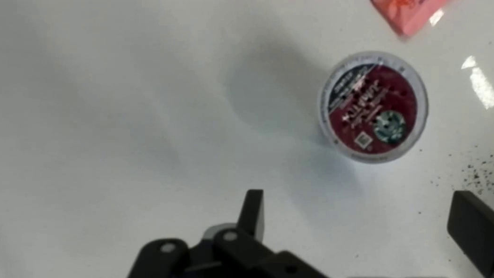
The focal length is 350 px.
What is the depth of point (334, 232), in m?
0.20
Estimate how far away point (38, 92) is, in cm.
20.2
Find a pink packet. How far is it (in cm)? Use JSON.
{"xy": [406, 18], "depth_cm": 19.7}
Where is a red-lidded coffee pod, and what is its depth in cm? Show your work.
Position in the image: (373, 102)
Endpoints: (346, 154), (402, 59)
Size in the image = √((402 − 346)² + (154 − 59)²) = 110 px
Actual size ≈ 5.0 cm
Distance = focal length × actual size / size in the image = 350 × 5.0 / 110 = 15.9 cm
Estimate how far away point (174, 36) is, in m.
0.20
